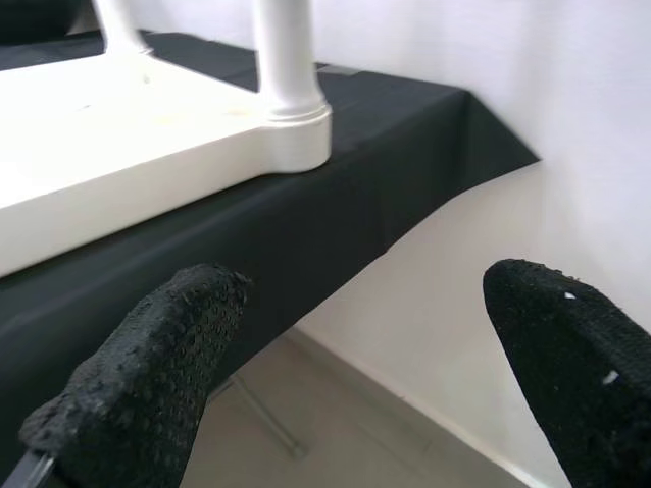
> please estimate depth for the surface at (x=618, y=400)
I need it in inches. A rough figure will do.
2 in
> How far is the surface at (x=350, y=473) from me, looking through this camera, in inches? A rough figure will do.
35 in
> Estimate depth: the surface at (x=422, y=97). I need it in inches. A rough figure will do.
17 in
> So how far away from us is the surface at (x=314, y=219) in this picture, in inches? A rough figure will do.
13 in
